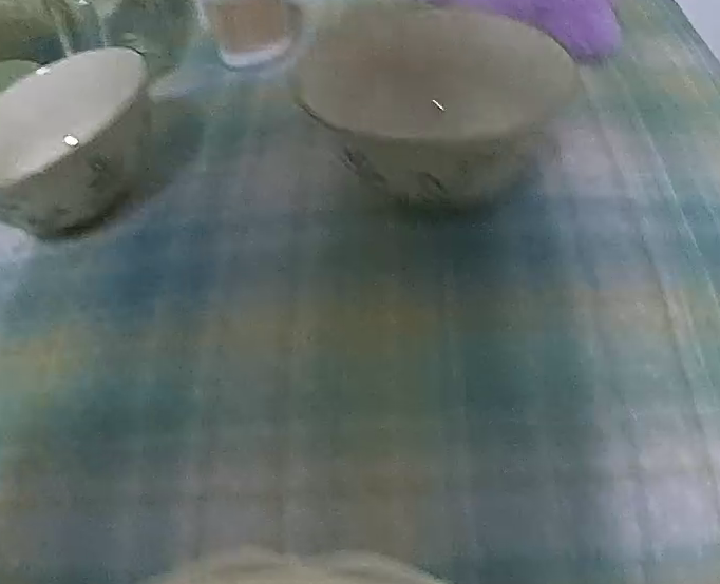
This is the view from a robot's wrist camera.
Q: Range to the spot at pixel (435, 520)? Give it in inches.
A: 8.5
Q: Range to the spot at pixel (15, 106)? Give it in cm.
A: 34.9
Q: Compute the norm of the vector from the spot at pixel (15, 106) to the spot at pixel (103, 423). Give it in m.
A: 0.219
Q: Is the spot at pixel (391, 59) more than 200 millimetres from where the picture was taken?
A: Yep.
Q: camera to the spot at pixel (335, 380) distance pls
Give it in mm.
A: 259
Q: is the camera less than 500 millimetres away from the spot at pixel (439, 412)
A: Yep.
